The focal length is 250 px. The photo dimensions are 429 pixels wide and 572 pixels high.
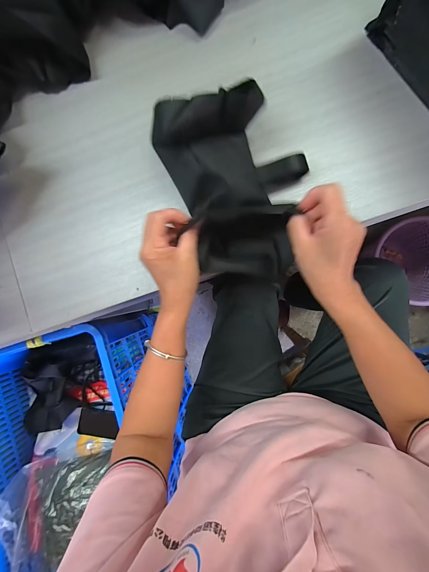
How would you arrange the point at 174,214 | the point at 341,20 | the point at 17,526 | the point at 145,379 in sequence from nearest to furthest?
the point at 174,214, the point at 145,379, the point at 341,20, the point at 17,526

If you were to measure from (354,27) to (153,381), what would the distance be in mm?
596

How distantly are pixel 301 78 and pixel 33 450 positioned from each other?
1072 mm

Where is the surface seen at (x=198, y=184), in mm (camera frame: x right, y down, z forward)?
(-21, -138, 345)

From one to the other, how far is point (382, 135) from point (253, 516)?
50.3 cm

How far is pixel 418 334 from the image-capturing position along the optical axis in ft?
3.394

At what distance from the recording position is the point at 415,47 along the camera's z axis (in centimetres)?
33.2

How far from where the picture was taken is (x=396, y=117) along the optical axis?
0.370 m

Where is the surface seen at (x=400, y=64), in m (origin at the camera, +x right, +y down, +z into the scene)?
(0.267, -0.318, 0.364)

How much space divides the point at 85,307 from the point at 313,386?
1.464 feet

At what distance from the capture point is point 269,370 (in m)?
0.482

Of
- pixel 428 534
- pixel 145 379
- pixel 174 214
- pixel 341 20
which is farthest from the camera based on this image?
pixel 341 20

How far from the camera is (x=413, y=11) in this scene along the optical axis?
0.308m

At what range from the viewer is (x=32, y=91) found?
16.79 inches

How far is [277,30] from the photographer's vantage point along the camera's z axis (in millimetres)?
393

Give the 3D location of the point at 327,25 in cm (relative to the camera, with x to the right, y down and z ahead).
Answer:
(17.2, -39.7, 38.6)

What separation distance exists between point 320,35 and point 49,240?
536 mm

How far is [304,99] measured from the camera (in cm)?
39.2

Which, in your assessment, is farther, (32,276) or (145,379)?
(32,276)

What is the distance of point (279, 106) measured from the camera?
39.5 cm

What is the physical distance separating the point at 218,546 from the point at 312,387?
0.358 m

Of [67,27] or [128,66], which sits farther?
[128,66]
